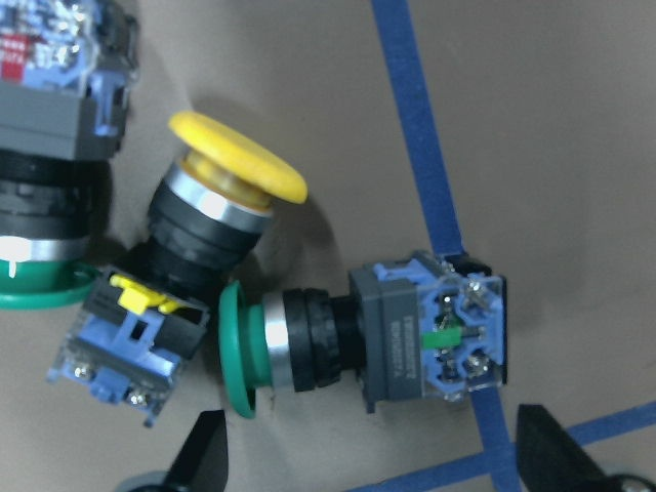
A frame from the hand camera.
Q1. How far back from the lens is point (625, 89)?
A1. 145 mm

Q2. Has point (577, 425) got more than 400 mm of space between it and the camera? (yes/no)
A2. No

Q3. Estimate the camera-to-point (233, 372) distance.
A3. 125 mm

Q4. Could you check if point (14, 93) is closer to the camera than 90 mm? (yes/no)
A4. No

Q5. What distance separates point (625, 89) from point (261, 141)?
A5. 112 mm

